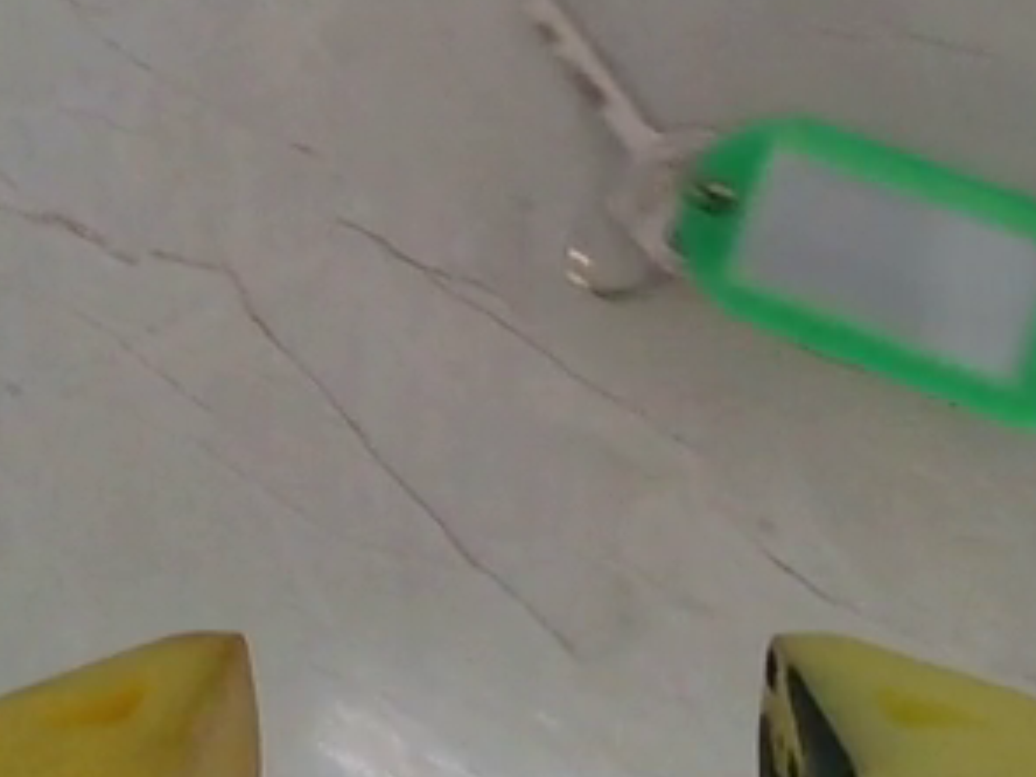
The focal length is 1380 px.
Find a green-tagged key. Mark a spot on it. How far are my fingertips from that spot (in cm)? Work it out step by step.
Where the fingertips would meet: at (506, 705), depth ≈ 9.3 cm
Green-tagged key: at (922, 260), depth ≈ 14.0 cm
Forward = object depth − fingertip depth = 14.0 − 9.3 = 4.7 cm
Right of the fingertips ≈ 4.3 cm
Down from the fingertips ≈ -2.8 cm
Straight-line distance = √(forward² + right² + down²) = √(4.7² + 4.3² + (-2.8)²) = 7.0 cm
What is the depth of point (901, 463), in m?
0.143
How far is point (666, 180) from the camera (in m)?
0.150
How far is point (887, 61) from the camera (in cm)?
14.4
